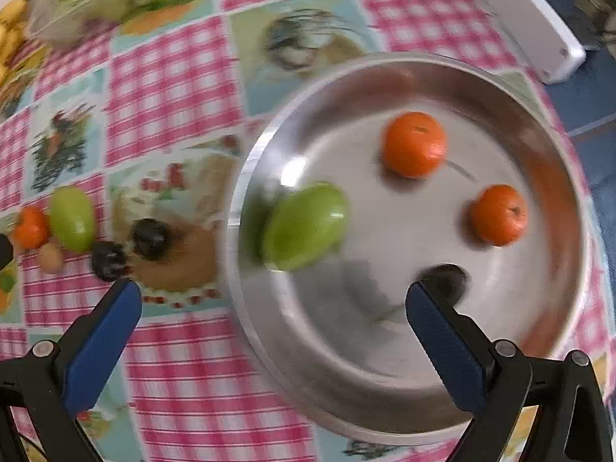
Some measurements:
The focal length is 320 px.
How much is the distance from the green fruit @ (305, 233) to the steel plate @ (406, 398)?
0.118 m.

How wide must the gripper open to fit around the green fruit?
0.052 m.

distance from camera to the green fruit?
0.161 m.

